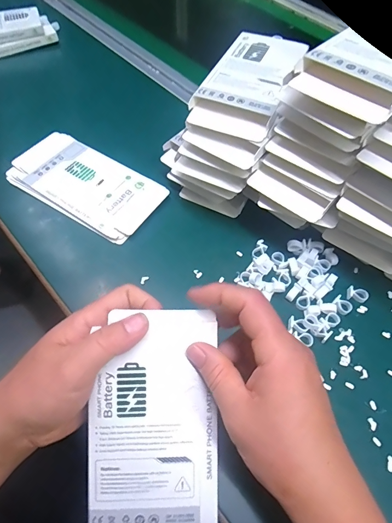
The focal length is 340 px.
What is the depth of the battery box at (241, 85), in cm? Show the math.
Edge pixels: (188, 108), (308, 46)
True size ≈ 13.5 cm
Size in pixels = √((308 - 188)² + (108 - 46)²) = 135 px
Depth = focal length · true size / size in pixels = 340 · 13.5 / 135 = 34.0 cm
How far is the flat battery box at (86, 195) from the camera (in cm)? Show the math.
Edge pixels: (26, 150), (146, 219)
True size ≈ 16.5 cm
Size in pixels = √((146 - 26)² + (219 - 150)²) = 138 px
Depth = focal length · true size / size in pixels = 340 · 16.5 / 138 = 40.7 cm
